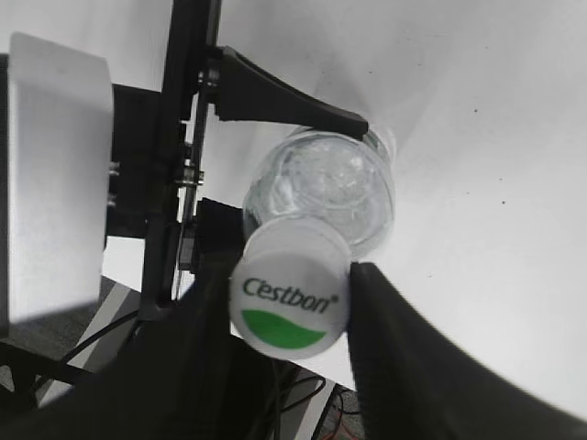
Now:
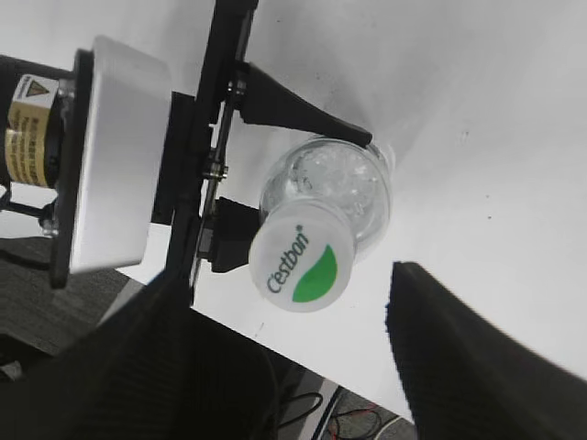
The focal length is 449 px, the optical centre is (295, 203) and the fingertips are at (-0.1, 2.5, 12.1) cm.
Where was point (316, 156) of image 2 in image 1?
[308, 149]
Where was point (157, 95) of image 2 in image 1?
[92, 105]
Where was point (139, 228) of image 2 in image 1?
[90, 266]
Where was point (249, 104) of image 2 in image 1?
[223, 98]
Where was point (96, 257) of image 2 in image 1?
[41, 303]
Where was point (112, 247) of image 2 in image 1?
[59, 290]
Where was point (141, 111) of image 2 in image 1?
[74, 126]
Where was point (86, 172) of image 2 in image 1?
[13, 209]
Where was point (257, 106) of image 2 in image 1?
[234, 100]
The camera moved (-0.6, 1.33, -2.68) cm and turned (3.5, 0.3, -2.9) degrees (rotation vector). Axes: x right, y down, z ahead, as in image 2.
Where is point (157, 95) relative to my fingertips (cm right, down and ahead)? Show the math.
Same point in image 1: (92, 105)
Lens distortion: small
Without the rotation = (92, 105) rotated by (-3.5, -0.3, 2.9) degrees = (96, 123)
Parallax in x = 96 - 157 = -61 px
Pixels from centre = 96 - 295 = -199 px
Depth = (focal length · move right - pixels from centre · move ahead) / parallax = (449 · (-0.6) - (-199) · (-2.68)) / (-61) = (-269.4 - 533.32) / (-61) = -802.72 / (-61) = 13.2 cm
Right of the camera = (x - centre x) · depth / focal length = (157 - 295) · 13.2 / 449 = -4.1 cm
Down from the camera = (y - centre y) · depth / focal length = (95 - 203) · 13.2 / 449 = -3.2 cm
Offset = (right, down, depth) - fingertips = (-4.1, -3.2, 13.2) - (-0.1, 2.5, 12.1) = (-4.0, -5.7, 1.1) cm
Between the fingers? no
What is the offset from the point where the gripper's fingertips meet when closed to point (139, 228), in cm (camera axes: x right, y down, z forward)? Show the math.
Same point in image 1: (90, 266)
Lens distortion: small
Without the rotation = (90, 266) rotated by (-3.5, -0.3, 2.9) degrees = (81, 284)
Parallax in x = 81 - 139 = -58 px
Pixels from centre = 81 - 295 = -214 px
Depth = (focal length · move right - pixels from centre · move ahead) / parallax = (449 · (-0.6) - (-214) · (-2.68)) / (-58) = (-269.4 - 573.52) / (-58) = -842.92 / (-58) = 14.5 cm
Right of the camera = (x - centre x) · depth / focal length = (139 - 295) · 14.5 / 449 = -5.0 cm
Down from the camera = (y - centre y) · depth / focal length = (228 - 203) · 14.5 / 449 = 0.8 cm
Offset = (right, down, depth) - fingertips = (-5.0, 0.8, 14.5) - (-0.1, 2.5, 12.1) = (-4.9, -1.7, 2.4) cm
Between the fingers? no
